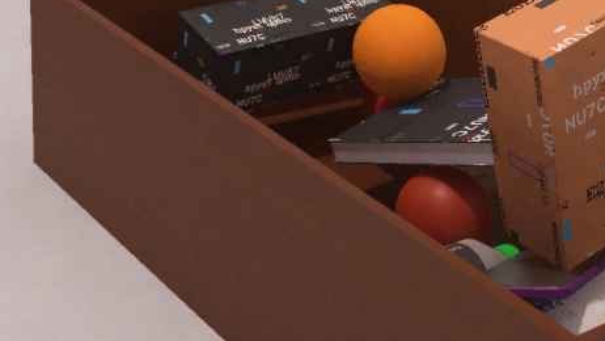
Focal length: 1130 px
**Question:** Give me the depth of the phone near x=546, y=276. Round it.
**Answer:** Roughly 70 cm

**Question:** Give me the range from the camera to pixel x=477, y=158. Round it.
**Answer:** Roughly 83 cm

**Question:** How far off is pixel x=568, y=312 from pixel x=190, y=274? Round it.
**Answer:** Roughly 28 cm

